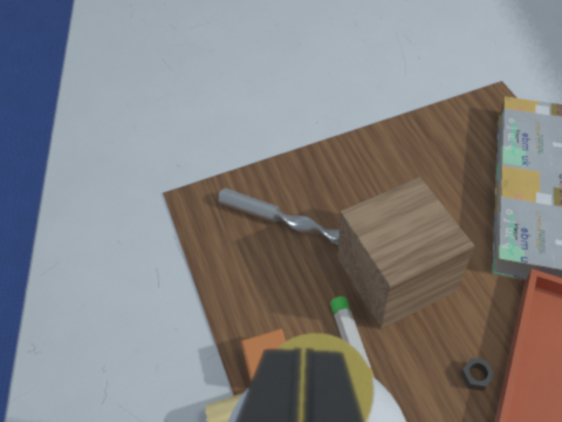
How far away does point (225, 376) sit from the point where this was shot?
[A] 0.678 m
[B] 1.225 m
[C] 0.375 m
Answer: [C] 0.375 m
Judge whether the nut located at (480, 366) lies more than 0.1 m away from the camera.
[A] No
[B] Yes
Answer: [B] Yes
Which sits closer to the camera, point (310, 130) or point (446, 247), in this frame?
[A] point (310, 130)
[B] point (446, 247)
Answer: [B] point (446, 247)
What depth would a depth sensor at the camera report for the cube located at (402, 251)?
[A] 0.614 m
[B] 1.077 m
[C] 0.351 m
Answer: [C] 0.351 m
Is it point (560, 288) or point (131, 195) that's closer to the camera?
[A] point (560, 288)
[B] point (131, 195)
Answer: [A] point (560, 288)
Estimate depth: point (55, 271).
[A] 0.296 m
[B] 0.609 m
[C] 0.424 m
[D] 0.206 m
Answer: [C] 0.424 m
How far does point (199, 389) lie from the point of view of this shot?
[A] 0.765 m
[B] 1.572 m
[C] 0.372 m
[D] 3.231 m
Answer: [C] 0.372 m
